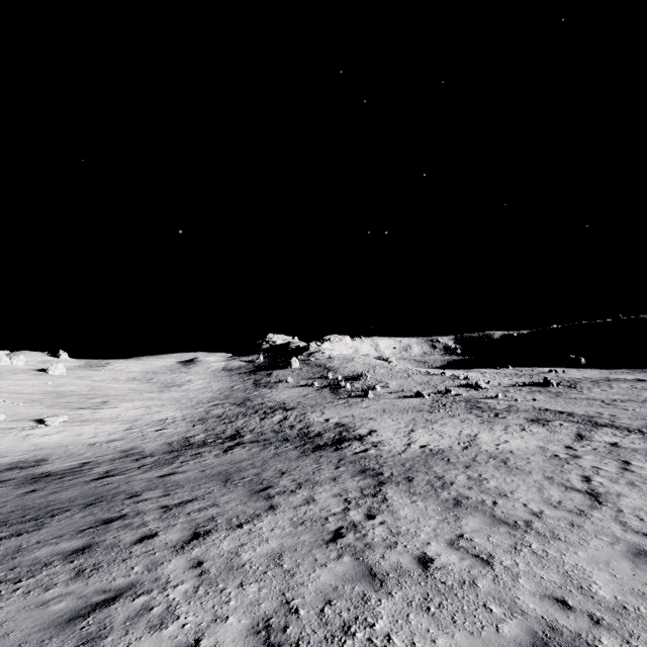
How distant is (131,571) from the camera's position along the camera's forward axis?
562cm

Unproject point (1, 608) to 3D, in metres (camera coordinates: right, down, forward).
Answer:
(-4.67, 4.13, 4.69)

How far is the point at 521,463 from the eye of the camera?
1325 cm

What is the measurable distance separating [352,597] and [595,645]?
3.00 m

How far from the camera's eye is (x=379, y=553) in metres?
6.17

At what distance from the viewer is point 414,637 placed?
13.2 feet

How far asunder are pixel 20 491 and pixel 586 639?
17075mm

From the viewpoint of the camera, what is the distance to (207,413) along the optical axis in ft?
126

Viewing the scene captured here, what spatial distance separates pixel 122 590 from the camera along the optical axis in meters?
5.02

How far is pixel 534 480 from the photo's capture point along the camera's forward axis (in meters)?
10.9

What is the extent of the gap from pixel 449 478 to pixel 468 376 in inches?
2434

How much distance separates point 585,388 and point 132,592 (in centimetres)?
5903

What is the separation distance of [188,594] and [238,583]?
0.74 m

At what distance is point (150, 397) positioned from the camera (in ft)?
177

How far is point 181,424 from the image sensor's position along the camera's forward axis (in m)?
32.4

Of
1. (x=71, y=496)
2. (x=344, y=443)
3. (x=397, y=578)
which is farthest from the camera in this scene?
(x=344, y=443)

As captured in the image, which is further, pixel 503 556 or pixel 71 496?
pixel 71 496

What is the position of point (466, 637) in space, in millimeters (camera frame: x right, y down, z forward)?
(1777, 3900, 4020)

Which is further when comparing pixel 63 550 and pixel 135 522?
pixel 135 522

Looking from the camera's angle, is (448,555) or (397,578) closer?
(397,578)

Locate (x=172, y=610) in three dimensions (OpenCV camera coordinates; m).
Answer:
(-2.13, 4.03, 4.55)

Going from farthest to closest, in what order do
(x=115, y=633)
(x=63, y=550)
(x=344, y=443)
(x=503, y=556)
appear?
(x=344, y=443)
(x=63, y=550)
(x=503, y=556)
(x=115, y=633)

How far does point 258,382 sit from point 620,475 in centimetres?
6525
